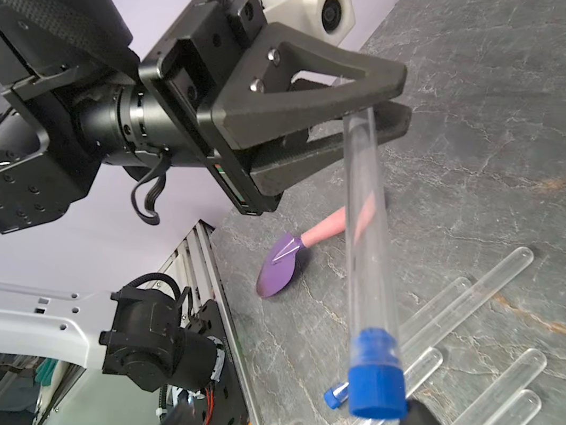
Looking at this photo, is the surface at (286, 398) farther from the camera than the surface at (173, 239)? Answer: No
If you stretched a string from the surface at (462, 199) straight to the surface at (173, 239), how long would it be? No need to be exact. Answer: 22 inches
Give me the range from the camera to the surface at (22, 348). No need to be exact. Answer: 13 inches
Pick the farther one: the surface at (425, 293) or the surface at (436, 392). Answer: The surface at (425, 293)
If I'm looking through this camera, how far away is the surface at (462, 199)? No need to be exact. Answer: 13 inches
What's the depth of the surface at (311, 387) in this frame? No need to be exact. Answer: 14 inches
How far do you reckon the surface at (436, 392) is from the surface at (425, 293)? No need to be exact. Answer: 3 inches
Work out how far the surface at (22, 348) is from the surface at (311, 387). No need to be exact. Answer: 11 inches
